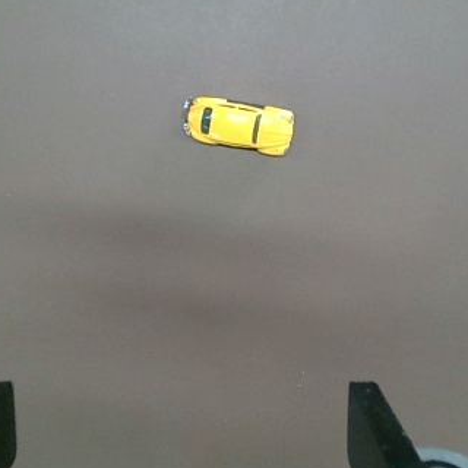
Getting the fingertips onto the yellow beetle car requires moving 3mm right, 84mm up and 402mm forward.
